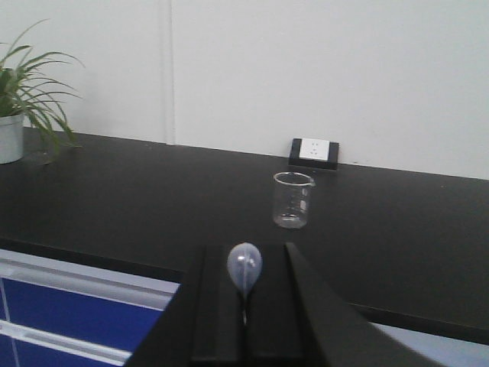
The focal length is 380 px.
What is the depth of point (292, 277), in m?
0.099
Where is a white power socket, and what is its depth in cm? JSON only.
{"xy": [315, 149], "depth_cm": 118.2}
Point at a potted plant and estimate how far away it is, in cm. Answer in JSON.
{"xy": [26, 101], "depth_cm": 105.6}
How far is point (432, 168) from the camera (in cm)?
116.4
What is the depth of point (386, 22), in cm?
107.6
